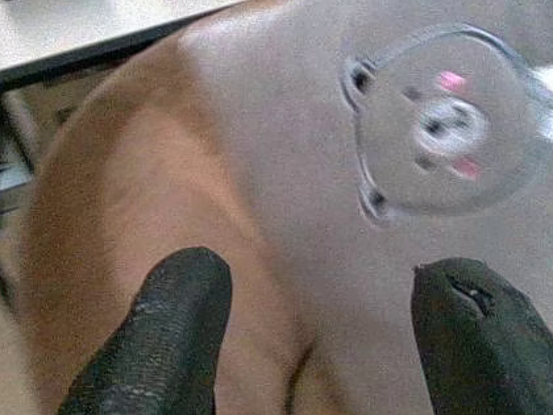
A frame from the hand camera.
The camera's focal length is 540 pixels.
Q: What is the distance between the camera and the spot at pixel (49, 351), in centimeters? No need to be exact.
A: About 39 cm.
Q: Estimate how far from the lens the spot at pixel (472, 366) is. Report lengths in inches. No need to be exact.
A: About 3 in.
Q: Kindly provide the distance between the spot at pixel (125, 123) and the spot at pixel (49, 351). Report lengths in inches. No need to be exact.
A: About 9 in.
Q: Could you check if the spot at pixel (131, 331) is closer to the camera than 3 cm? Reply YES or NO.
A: NO.
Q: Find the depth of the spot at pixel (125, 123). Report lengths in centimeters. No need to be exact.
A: About 54 cm.
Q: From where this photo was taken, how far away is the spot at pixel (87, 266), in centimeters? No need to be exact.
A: About 43 cm.
